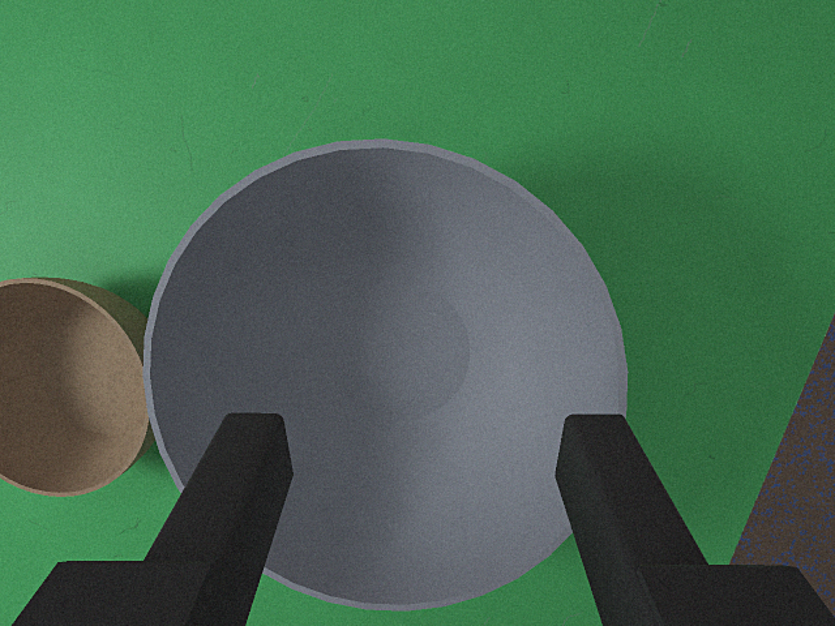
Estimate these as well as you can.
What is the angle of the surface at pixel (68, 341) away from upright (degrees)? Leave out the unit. 90
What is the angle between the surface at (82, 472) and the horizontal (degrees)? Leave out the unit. 77
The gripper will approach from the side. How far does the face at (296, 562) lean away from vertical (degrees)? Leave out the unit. 9
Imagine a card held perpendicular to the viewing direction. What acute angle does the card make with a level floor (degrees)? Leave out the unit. 11
